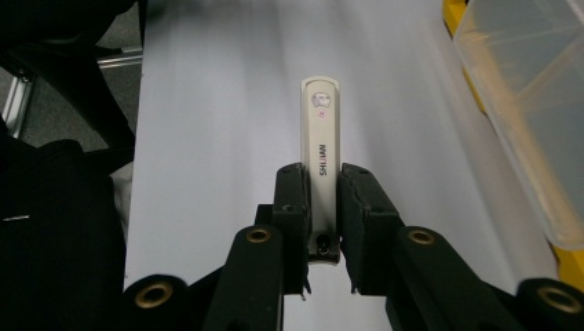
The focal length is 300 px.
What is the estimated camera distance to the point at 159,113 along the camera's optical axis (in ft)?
0.972

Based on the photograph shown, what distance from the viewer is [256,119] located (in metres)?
0.288

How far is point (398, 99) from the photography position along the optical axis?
0.936ft

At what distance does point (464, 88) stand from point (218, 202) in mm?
253

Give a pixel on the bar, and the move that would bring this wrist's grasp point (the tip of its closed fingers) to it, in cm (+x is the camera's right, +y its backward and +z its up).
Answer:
(321, 117), offset (0.0, 2.0, 2.1)

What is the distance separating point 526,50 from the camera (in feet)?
0.746

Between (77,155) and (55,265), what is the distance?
10.9cm

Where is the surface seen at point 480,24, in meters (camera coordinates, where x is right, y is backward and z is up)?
(0.171, -0.269, 0.128)

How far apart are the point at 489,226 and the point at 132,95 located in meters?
1.124

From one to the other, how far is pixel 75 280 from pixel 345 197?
286mm

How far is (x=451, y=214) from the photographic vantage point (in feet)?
0.786

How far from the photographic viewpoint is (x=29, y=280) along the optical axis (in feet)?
0.848

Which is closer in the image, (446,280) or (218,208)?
(446,280)

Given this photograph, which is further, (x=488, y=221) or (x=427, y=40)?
(x=427, y=40)

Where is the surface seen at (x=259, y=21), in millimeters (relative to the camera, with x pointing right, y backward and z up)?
(-36, -337, 162)

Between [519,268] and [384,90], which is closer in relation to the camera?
[519,268]

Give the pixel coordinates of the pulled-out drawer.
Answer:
(530, 104)

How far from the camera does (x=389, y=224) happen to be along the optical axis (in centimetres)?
7.1

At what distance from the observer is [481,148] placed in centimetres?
26.0
